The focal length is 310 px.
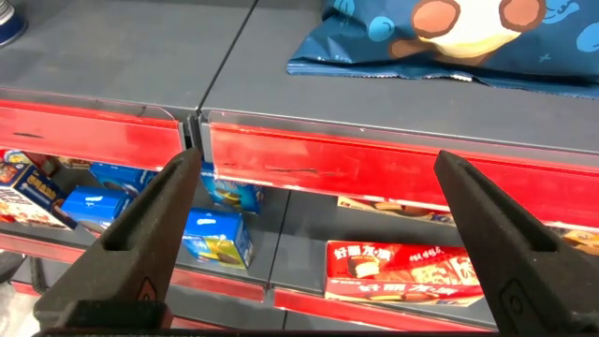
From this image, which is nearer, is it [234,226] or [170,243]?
[170,243]

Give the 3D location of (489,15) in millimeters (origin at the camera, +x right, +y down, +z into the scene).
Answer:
(105, -84, 165)

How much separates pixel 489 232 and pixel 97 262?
0.106 metres

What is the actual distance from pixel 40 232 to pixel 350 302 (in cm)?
61.5

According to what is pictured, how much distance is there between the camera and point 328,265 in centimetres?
45.6

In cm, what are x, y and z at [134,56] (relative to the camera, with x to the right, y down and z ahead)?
(-13.0, -8.9, 24.1)

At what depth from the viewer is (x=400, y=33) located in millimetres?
179

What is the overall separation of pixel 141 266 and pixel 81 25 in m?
0.290

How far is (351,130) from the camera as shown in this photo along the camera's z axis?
0.620 ft

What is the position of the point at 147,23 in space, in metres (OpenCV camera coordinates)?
(-0.132, -0.127, 0.266)

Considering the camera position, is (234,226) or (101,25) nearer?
(101,25)

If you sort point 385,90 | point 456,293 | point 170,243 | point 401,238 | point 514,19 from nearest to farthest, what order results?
point 170,243
point 514,19
point 385,90
point 456,293
point 401,238

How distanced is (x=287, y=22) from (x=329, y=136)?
0.124 metres

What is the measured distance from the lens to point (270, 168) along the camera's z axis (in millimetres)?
208

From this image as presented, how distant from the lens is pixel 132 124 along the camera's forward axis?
8.32 inches

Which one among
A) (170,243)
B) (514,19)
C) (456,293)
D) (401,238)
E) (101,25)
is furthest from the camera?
(401,238)

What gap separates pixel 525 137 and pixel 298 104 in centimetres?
13.8

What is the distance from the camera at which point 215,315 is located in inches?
23.84

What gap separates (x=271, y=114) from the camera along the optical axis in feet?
0.647

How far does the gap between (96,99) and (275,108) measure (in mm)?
130

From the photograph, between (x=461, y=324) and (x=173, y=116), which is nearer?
(x=173, y=116)

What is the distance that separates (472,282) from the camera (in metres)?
0.431

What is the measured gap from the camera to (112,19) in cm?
27.3
